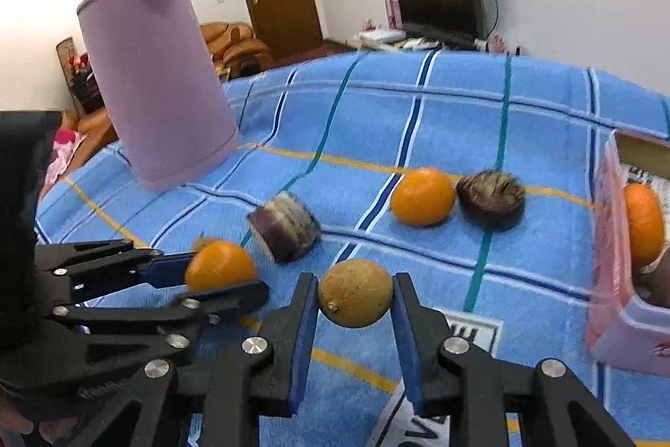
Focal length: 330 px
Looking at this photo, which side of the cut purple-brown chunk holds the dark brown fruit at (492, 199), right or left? right
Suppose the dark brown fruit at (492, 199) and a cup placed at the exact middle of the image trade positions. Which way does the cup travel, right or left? right
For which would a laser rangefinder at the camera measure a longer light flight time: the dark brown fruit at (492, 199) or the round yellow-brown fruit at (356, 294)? the dark brown fruit
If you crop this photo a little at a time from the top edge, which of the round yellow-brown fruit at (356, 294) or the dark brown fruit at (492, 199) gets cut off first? the dark brown fruit
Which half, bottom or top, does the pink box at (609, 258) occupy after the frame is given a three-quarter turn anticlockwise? bottom
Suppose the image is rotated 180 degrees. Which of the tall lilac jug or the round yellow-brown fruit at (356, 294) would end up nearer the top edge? the round yellow-brown fruit
